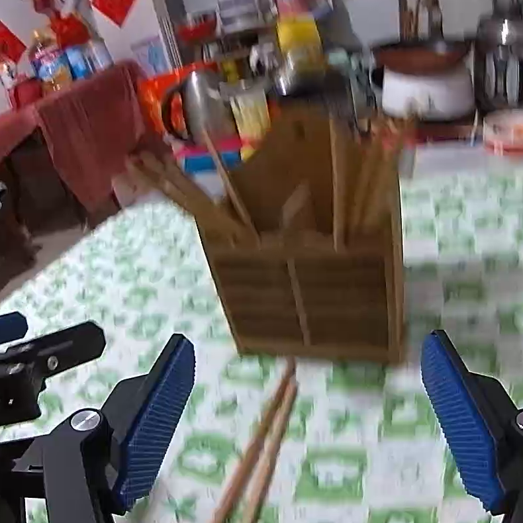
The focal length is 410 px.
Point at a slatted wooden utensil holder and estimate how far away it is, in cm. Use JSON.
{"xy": [313, 290], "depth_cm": 29.5}
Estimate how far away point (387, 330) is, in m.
0.293
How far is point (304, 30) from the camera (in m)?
0.304
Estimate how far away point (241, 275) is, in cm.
30.8
